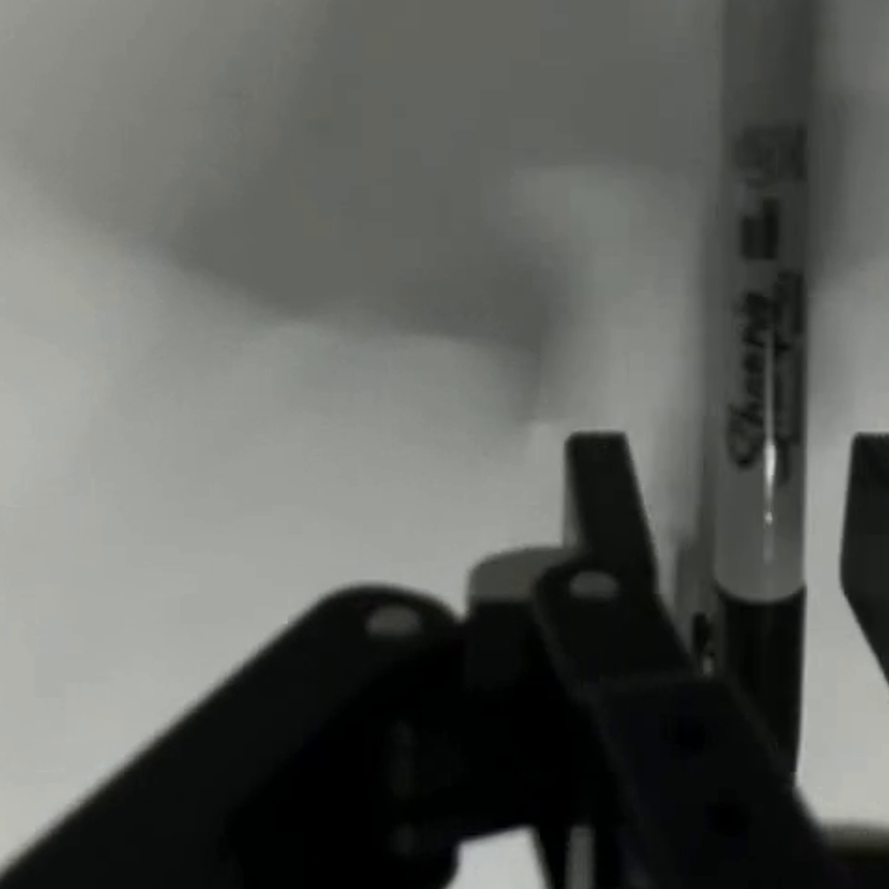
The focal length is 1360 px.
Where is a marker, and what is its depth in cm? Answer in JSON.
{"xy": [756, 420], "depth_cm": 17.9}
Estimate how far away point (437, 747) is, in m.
0.117
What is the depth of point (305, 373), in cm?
17.8
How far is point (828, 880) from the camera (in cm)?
8.1
